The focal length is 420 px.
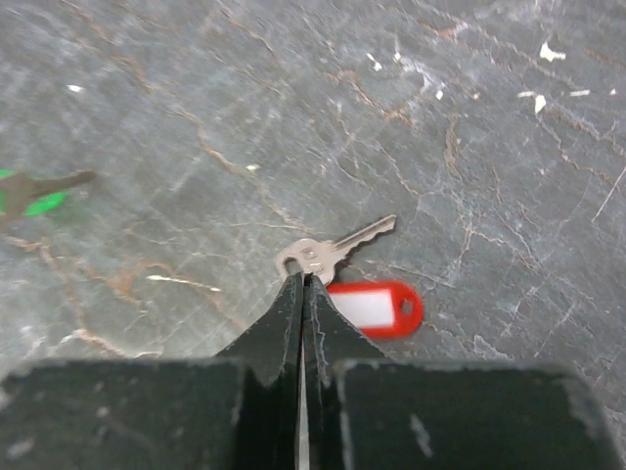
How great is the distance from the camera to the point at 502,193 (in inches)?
6.90

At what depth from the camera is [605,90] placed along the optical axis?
18.0 centimetres

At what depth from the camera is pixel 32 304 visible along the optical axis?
0.19 m

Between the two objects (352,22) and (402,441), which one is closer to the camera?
(402,441)

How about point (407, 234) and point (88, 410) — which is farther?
point (407, 234)

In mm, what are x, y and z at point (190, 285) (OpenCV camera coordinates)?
(-53, 22, 181)

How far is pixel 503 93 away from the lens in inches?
7.29

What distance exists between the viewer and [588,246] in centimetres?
16.7

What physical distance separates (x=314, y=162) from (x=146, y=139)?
0.269ft

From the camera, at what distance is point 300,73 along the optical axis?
199 millimetres

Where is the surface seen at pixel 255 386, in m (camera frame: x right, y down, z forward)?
(-0.005, 0.014, 0.039)

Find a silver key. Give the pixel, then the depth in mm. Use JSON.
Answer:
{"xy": [326, 252], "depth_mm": 177}

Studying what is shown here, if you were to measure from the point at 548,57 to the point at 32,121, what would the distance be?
0.25m

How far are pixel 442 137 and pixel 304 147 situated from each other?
0.06 m

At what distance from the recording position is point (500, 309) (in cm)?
16.5

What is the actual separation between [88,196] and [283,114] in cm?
9.9

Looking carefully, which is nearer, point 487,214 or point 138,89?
point 487,214

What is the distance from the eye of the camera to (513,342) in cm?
16.2
